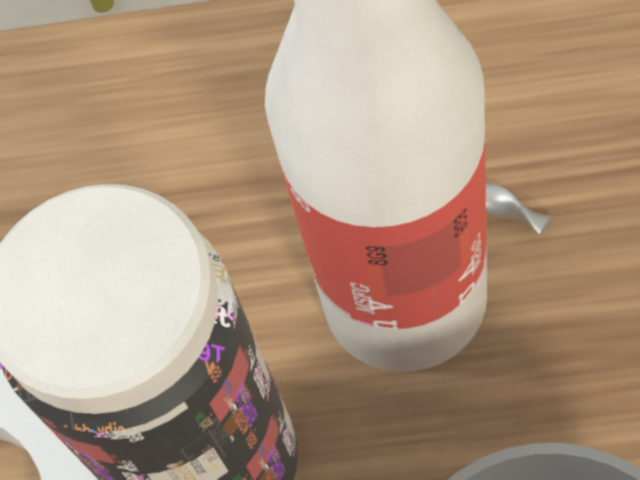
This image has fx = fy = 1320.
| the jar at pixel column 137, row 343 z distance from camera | 32 centimeters |
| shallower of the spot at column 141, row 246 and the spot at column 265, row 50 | the spot at column 141, row 246 |
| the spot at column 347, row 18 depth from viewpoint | 31 centimeters |
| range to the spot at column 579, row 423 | 45 centimeters |
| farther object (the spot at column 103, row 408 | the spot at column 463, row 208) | the spot at column 463, row 208 |
